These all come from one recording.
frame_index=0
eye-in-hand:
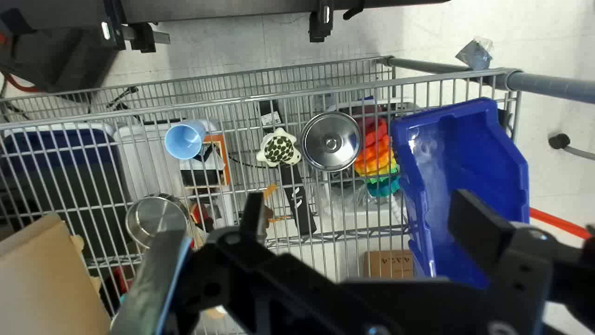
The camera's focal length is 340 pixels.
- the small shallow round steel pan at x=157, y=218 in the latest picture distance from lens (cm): 57.8
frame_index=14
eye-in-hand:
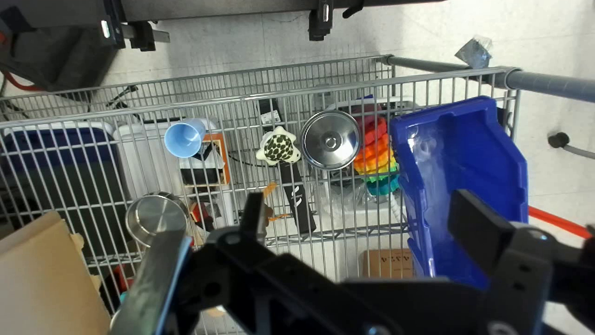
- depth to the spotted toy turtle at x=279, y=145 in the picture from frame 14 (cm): 52.6
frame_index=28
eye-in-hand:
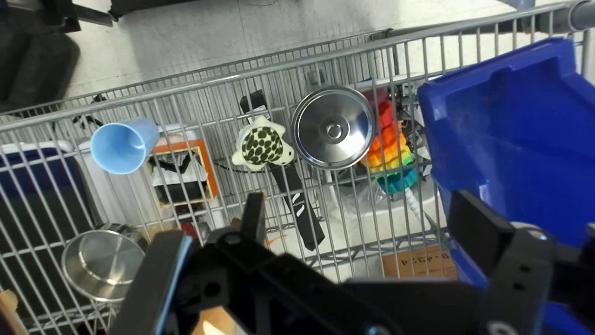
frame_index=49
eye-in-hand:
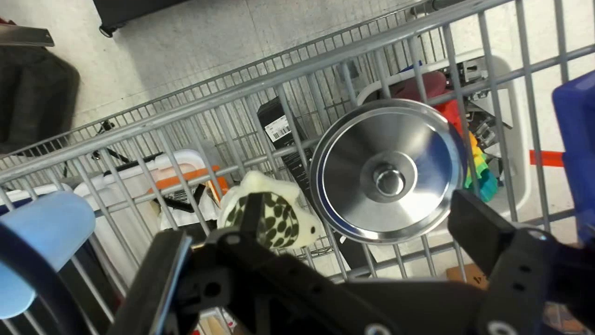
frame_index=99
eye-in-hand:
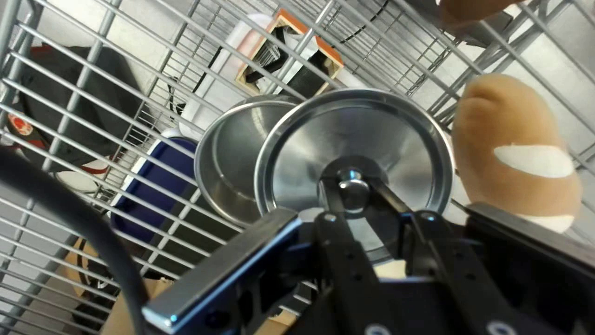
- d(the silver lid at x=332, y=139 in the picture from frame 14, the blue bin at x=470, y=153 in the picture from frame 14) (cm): 20.8
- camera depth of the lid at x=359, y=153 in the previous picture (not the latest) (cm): 20.8
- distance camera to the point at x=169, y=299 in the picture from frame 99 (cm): 8.5
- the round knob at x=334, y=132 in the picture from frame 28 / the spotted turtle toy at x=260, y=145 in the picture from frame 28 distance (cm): 8.3
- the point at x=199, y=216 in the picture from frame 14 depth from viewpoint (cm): 100.7
